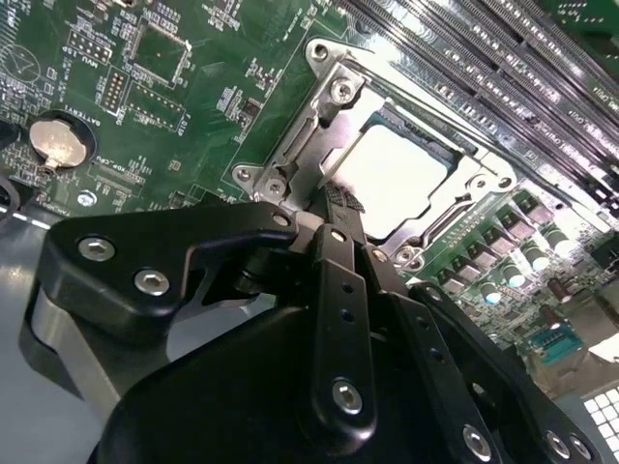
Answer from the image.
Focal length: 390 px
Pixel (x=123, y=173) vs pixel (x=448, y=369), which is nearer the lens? Pixel (x=448, y=369)
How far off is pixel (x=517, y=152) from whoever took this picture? Roughly 151 millimetres
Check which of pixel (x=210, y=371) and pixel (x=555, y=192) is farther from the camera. Pixel (x=555, y=192)
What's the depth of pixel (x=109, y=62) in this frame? Roughly 130 millimetres
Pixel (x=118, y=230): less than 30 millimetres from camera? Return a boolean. False
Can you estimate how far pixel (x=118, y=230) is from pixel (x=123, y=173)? Roughly 92 millimetres
